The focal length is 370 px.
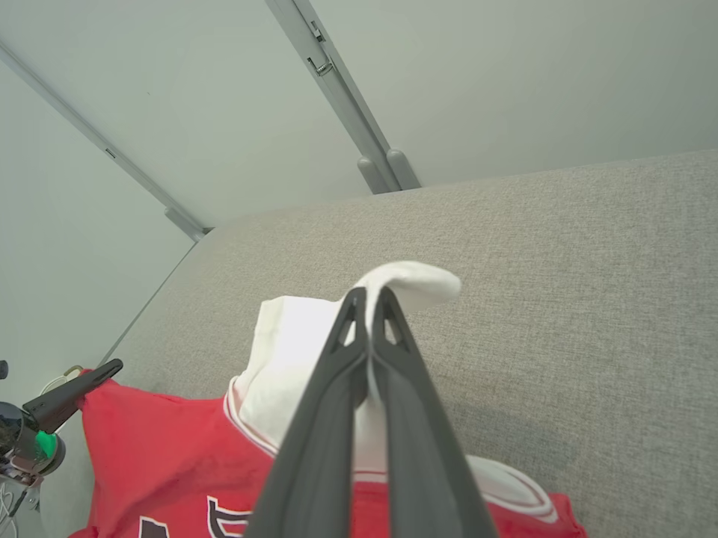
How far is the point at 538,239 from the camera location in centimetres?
25.6

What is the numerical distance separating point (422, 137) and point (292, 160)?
349mm

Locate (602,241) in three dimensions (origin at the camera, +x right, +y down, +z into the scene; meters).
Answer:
(0.153, -0.017, 0.232)

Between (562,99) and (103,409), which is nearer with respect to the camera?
(103,409)

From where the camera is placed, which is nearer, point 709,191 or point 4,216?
point 709,191

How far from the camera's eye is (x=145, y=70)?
31.55 inches

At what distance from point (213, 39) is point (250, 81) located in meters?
0.09

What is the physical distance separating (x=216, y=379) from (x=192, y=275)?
23.8 centimetres

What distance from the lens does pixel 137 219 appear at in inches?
48.32

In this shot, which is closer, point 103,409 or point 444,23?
point 103,409

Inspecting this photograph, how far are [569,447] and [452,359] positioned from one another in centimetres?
7.5

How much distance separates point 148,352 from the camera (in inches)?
18.11

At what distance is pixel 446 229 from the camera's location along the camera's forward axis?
1.015ft

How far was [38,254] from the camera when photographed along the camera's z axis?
1.02m

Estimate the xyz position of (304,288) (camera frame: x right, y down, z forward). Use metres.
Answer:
(-0.053, 0.019, 0.359)

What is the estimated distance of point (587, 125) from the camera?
0.49 m

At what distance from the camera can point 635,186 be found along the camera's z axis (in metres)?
0.25

